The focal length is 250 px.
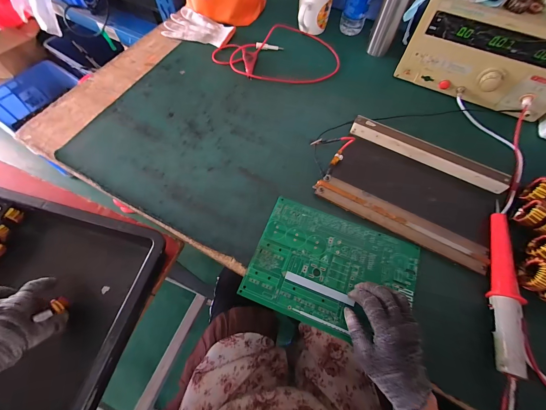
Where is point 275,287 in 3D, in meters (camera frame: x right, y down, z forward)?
(0.003, 0.128, 0.383)

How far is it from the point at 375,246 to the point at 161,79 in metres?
0.59

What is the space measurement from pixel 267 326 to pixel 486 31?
722mm

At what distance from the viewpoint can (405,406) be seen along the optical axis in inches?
11.08

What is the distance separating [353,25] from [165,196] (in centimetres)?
67.4

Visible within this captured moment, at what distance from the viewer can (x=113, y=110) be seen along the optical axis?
1.739 ft

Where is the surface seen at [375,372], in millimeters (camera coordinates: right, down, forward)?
(124, 202, 299)

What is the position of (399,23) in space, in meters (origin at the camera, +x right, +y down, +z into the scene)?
(0.302, -0.431, 0.587)

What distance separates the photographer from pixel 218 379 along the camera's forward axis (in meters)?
0.44

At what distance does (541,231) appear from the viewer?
39.6 cm

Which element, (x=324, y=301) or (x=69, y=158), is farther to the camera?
(x=69, y=158)

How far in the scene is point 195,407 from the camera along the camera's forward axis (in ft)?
1.39

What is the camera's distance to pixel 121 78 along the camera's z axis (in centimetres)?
57.8

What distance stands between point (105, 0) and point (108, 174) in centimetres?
91.4

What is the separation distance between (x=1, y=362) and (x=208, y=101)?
51.4cm

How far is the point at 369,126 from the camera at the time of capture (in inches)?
19.50

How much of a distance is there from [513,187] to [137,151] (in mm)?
731

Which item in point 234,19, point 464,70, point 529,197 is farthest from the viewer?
point 234,19

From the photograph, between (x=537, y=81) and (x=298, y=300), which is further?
(x=537, y=81)

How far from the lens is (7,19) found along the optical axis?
1.35 meters

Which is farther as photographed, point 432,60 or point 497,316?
point 432,60

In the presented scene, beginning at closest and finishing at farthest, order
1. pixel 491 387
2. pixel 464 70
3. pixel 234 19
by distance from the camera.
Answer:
pixel 491 387 < pixel 464 70 < pixel 234 19

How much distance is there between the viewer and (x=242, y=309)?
1.683 ft
